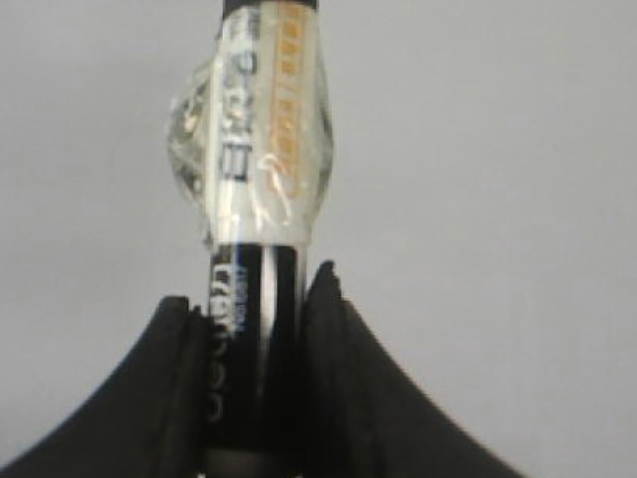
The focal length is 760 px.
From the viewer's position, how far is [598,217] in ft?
0.837

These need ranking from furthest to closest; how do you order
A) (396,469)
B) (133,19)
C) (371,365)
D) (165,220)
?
(165,220)
(133,19)
(371,365)
(396,469)

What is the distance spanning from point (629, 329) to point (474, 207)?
71 mm

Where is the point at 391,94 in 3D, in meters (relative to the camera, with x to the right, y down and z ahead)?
(0.022, -0.044, 0.234)

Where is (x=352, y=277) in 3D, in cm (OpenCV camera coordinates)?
(1.1, 1.3, 25.6)

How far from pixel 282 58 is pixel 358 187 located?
131mm

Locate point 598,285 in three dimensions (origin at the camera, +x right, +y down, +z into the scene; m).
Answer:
(0.092, 0.015, 0.264)

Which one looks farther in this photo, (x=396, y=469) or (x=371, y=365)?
(x=371, y=365)

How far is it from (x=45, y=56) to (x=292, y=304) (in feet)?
0.478

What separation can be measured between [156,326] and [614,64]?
0.597 feet

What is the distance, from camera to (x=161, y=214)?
9.52 inches

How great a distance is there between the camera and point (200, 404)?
0.107m

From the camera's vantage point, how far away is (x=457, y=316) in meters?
0.264

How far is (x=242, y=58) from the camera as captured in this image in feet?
0.379

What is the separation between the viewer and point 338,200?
0.805 ft

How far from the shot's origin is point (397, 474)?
7.6cm

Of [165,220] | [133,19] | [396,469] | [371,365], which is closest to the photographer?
[396,469]

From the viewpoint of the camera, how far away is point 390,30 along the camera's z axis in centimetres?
22.7

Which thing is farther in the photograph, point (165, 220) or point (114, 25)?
point (165, 220)

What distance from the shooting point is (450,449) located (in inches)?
3.25

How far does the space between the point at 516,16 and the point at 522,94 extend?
24 mm

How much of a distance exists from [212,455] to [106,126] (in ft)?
0.476

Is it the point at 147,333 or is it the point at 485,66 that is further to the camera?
the point at 485,66
